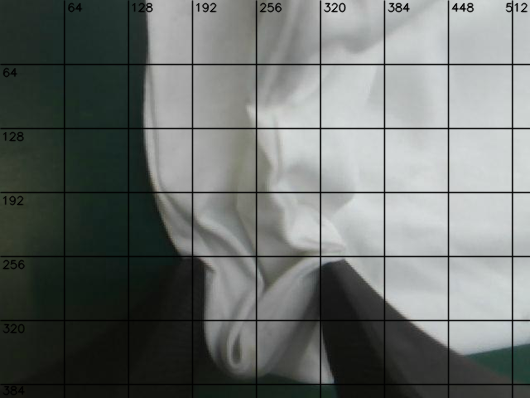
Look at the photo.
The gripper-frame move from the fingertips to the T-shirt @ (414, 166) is 4.4 cm right, 3.2 cm up and 1.4 cm forward.
